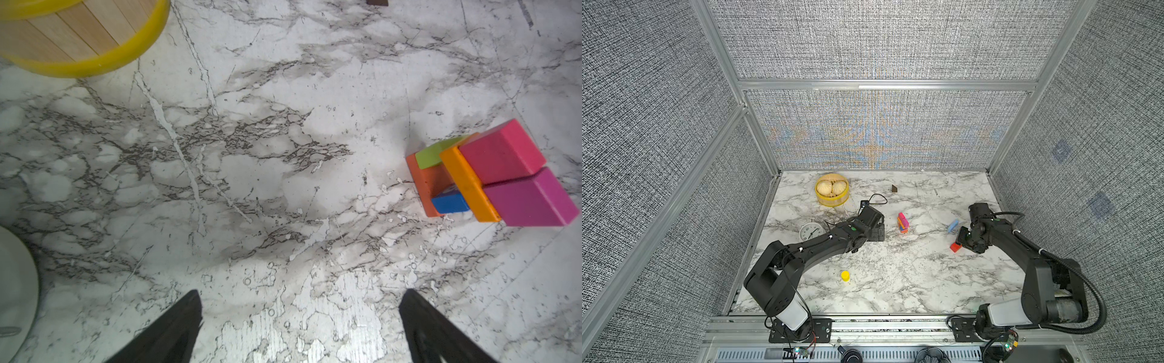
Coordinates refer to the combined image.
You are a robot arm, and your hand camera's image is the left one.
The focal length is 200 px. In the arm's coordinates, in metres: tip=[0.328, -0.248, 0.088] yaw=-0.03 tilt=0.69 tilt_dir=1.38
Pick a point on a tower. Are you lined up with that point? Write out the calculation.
Tower: pixel (491, 176)
Where the gripper would land if it went straight down: (284, 270)
Gap right in the image ≈ 0.132 m
Gap up in the image ≈ 0.064 m
Image right, in the arm's axes = (cos(yaw), sin(yaw)) = (cos(-0.03), sin(-0.03)) = (1.000, -0.030)
Image up, in the arm's axes = (-sin(yaw), cos(yaw)) = (0.030, 1.000)
Move = gap right × image right + gap up × image up = 0.132 × (1.000, -0.030) + 0.064 × (0.030, 1.000) = (0.134, 0.060) m
Target = tip + move = (0.328, -0.248) + (0.134, 0.060) = (0.462, -0.188) m
Length of the move = √(0.134² + 0.060²) = 0.147 m
Lined up (within 0.02 m)? 0.147 ≥ 0.02, so no
